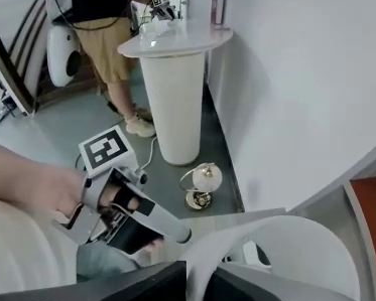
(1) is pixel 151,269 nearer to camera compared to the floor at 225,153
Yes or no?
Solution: yes
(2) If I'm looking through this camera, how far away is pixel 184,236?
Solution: 16.7 centimetres.
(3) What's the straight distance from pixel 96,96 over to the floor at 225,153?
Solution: roughly 186.5 centimetres
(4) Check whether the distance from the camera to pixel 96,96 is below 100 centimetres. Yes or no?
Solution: no
